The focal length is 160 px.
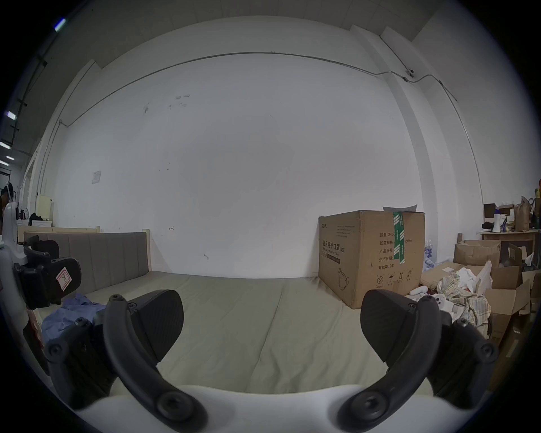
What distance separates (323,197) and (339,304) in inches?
34.09

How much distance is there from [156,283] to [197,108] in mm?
1644

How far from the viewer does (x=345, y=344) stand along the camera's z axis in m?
0.400

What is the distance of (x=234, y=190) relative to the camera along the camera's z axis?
1267mm

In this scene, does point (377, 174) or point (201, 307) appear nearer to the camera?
point (201, 307)

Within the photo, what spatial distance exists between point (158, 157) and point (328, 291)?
1.838 metres

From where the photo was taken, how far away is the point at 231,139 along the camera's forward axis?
1294 millimetres

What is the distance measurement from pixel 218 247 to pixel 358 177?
4.561ft

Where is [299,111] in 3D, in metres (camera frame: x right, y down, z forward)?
(0.290, -1.036, 1.345)

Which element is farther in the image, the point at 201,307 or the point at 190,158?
the point at 190,158

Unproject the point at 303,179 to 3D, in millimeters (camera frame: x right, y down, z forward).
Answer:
(277, -316, 1300)

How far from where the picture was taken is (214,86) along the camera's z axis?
4.353ft

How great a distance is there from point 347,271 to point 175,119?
1987 millimetres

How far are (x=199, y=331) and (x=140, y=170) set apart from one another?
5.156 ft

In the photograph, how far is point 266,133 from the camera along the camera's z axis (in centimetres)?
131.3

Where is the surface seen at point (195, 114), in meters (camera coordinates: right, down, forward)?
(-0.762, -1.033, 1.294)

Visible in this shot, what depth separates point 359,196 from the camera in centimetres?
130.9

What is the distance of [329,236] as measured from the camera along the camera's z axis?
3.460 ft

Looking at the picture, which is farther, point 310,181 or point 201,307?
point 310,181

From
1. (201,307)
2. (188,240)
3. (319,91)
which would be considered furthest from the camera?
(319,91)

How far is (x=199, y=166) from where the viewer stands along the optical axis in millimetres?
1265

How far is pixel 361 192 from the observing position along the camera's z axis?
1311 mm

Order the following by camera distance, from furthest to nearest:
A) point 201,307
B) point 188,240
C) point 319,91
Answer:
point 319,91 → point 188,240 → point 201,307
